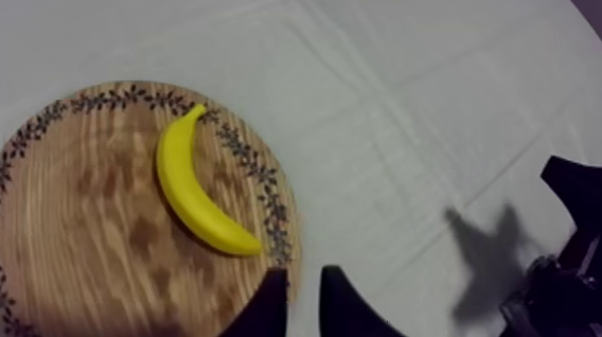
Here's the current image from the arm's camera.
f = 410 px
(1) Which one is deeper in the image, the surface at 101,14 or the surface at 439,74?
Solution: The surface at 439,74
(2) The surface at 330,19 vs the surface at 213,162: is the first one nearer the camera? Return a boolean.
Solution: False
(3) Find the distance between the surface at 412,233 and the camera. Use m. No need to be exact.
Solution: 0.43 m
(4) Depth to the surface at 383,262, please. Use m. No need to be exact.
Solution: 0.41 m
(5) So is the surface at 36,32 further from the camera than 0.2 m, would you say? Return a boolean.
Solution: True
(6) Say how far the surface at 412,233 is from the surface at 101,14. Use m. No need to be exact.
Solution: 0.45 m
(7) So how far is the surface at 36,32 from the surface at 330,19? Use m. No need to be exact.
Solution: 0.38 m
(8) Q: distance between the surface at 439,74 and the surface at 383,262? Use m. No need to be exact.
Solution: 0.28 m
